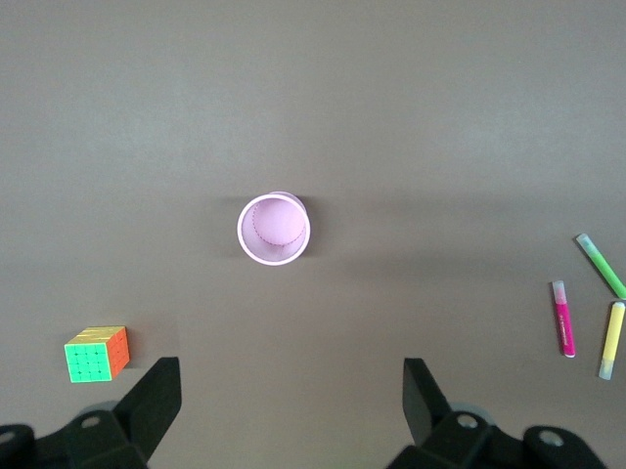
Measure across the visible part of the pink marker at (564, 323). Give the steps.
True span ≈ 12.9 cm
Opposite edges: (557, 281), (570, 357)
Apparent span = √((570 - 557)² + (357 - 281)²) = 77 px
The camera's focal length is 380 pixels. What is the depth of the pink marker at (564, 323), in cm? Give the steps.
Distance from the camera = focal length × true span / apparent span = 380 × 12.9 / 77 = 63.7 cm
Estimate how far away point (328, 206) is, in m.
0.565
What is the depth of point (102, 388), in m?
0.611
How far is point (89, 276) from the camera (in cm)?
57.5
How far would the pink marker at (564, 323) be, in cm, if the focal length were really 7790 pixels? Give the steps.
Distance from the camera = focal length × true span / apparent span = 7790 × 12.9 / 77 = 1305.1 cm
